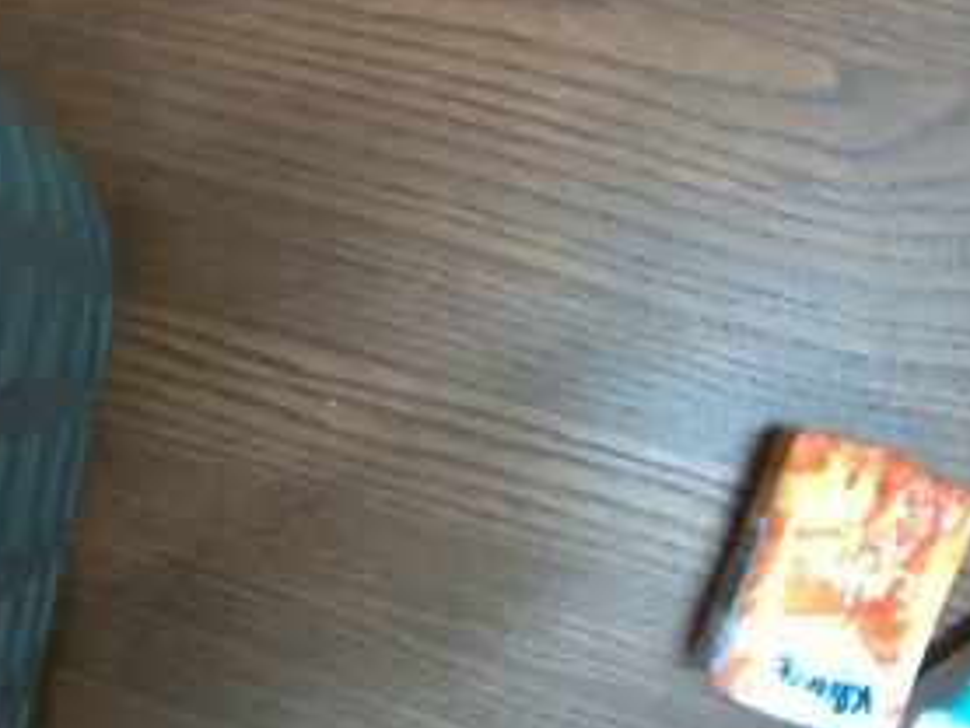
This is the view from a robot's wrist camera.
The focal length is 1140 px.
From the image, the width of the orange pack located at [856, 526] is estimated at 55 mm.
The orange pack located at [856, 526] has a depth from the camera of 305 mm.
